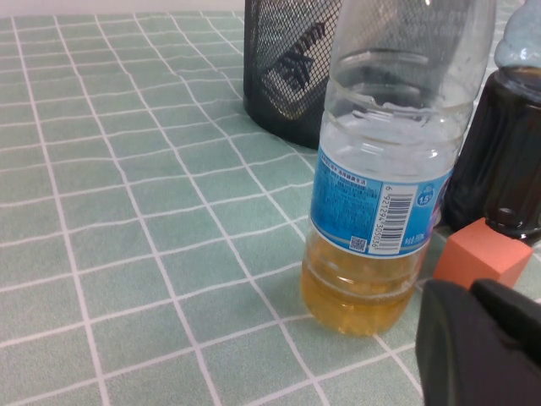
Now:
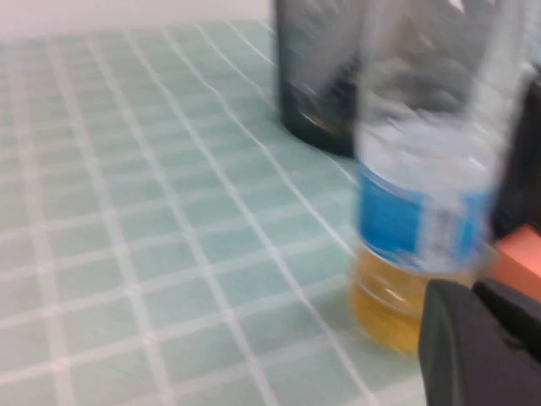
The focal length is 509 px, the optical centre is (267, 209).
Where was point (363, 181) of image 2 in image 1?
[319, 168]
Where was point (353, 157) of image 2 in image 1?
[316, 148]
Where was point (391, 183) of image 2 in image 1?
[347, 170]
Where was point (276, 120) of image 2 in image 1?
[241, 109]
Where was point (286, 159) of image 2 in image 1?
[246, 146]
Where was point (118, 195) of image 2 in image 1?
[70, 178]
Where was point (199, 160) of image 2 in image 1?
[157, 144]
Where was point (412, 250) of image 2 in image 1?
[364, 237]
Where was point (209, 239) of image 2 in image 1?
[164, 225]
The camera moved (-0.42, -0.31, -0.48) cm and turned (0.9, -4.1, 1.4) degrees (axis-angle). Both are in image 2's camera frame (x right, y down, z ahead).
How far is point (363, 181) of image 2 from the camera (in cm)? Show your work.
In image 1: (319, 168)
Lens distortion: small
Without the rotation = (319, 168) rotated by (-0.9, 4.1, -1.4) degrees = (355, 174)
Disparity in x = 355 - 363 = -8 px, too small to triangulate
Depth by eye ≈ 24.0 cm
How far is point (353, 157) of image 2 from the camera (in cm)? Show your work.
In image 1: (316, 148)
Lens distortion: small
Without the rotation = (316, 148) rotated by (-0.9, 4.1, -1.4) degrees = (352, 154)
Disparity in y = 154 - 157 = -3 px, too small to triangulate
Depth by eye ≈ 43.8 cm
